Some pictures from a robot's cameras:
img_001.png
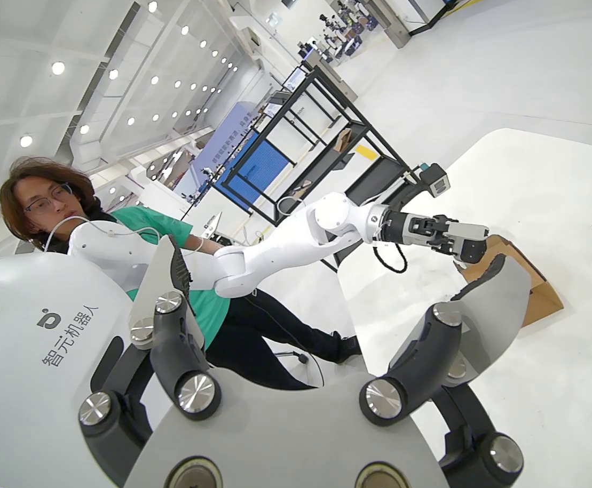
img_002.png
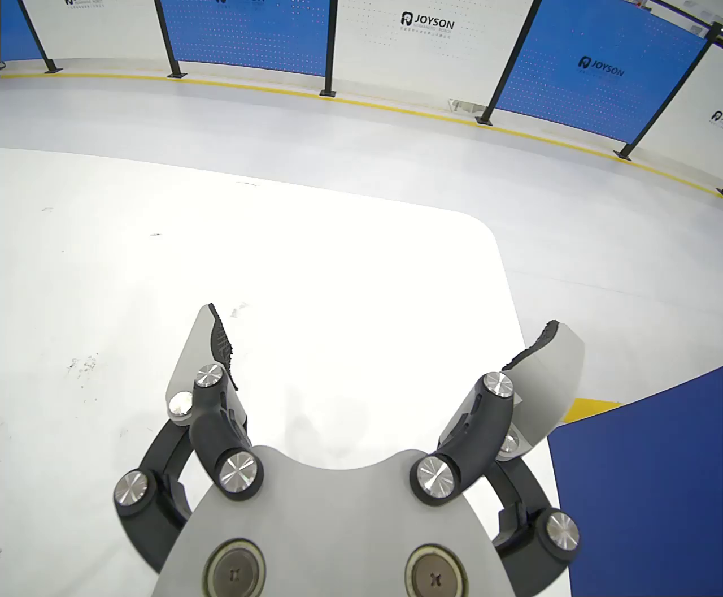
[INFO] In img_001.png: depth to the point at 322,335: 134 cm
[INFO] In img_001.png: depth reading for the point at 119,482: 6 cm
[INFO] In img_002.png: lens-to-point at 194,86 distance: 210 cm
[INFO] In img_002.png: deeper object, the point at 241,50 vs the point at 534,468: the point at 241,50
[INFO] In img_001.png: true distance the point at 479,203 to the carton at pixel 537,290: 27 cm
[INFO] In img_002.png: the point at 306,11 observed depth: 185 cm
